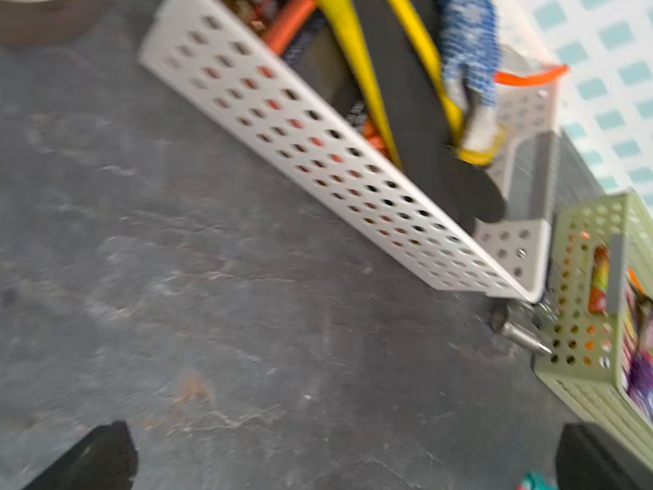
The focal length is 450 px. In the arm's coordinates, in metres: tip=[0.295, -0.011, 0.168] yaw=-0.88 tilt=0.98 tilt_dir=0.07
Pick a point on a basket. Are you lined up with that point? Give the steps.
Basket: at (203, 51)
Spot straight below the gripper: (117, 389)
Offset right in the image ≈ 0.004 m
Offset up in the image ≈ 0.141 m
Image right, in the arm's axes = (cos(yaw), sin(yaw)) = (cos(-0.88), sin(-0.88)) = (0.637, -0.771)
Image up, in the arm's axes = (-sin(yaw), cos(yaw)) = (0.771, 0.637)
Move = offset right · image right + offset up · image up = 0.004 · (0.637, -0.771) + 0.141 · (0.771, 0.637) = (0.111, 0.087) m
Goal = tip + move = (0.295, -0.011) + (0.111, 0.087) = (0.406, 0.076) m
Length of the move = √(0.111² + 0.087²) = 0.141 m
Lined up (within 0.02 m)? 0.141 ≥ 0.02, so no
